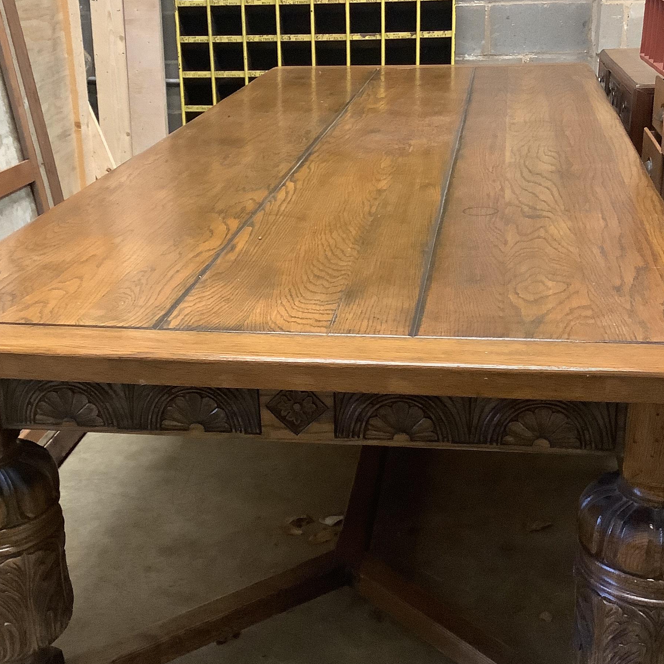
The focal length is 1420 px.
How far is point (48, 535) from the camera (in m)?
2.329
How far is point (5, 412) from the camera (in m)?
2.217
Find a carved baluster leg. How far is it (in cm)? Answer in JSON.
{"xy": [647, 603], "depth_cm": 211.5}
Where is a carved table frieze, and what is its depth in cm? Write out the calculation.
Location: (309, 415)
Endpoints: (1, 401), (622, 425)
Apparent size = √((622 - 1)² + (425 - 401)²) = 621 px
Real size ≈ 92.9 cm
Distance = focal length × real size / apparent size = 1420 × 92.9 / 621 = 212.4 cm
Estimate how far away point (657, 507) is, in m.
2.102
